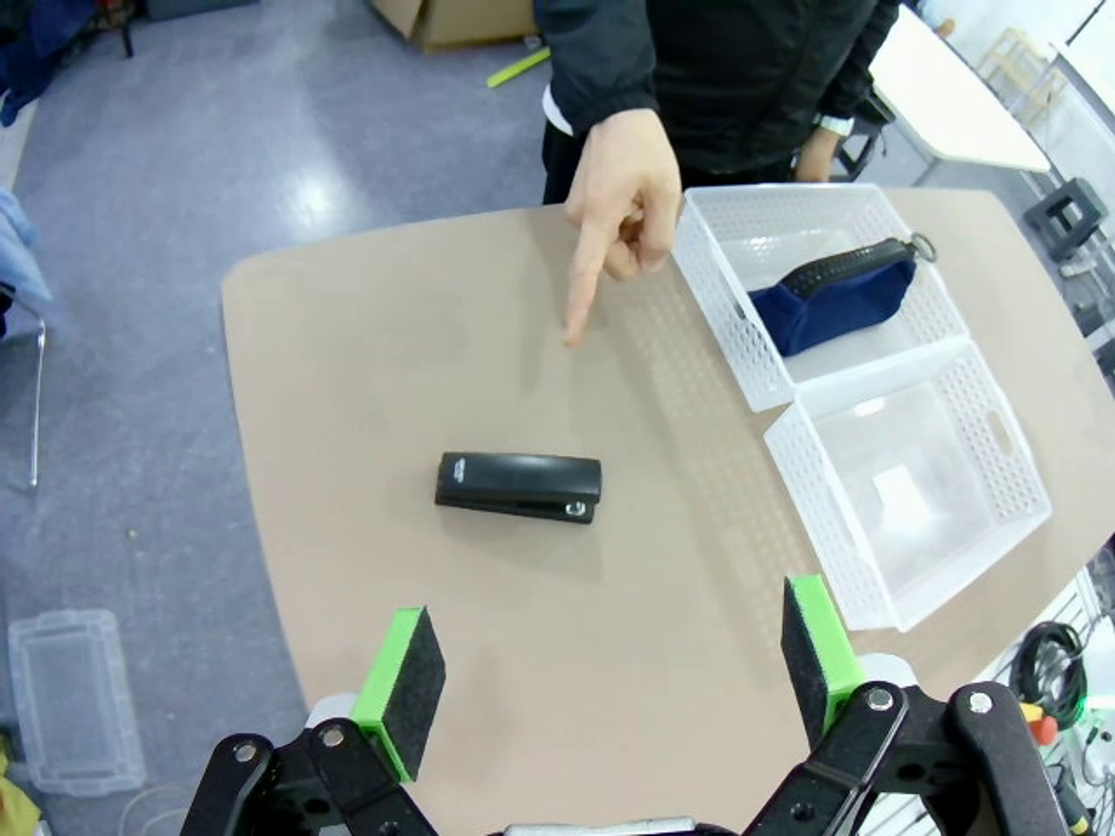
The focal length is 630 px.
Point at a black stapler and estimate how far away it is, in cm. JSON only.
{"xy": [518, 488], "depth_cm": 42.6}
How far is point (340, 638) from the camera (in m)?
0.40
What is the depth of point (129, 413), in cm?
126.8
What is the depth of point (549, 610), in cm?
44.7
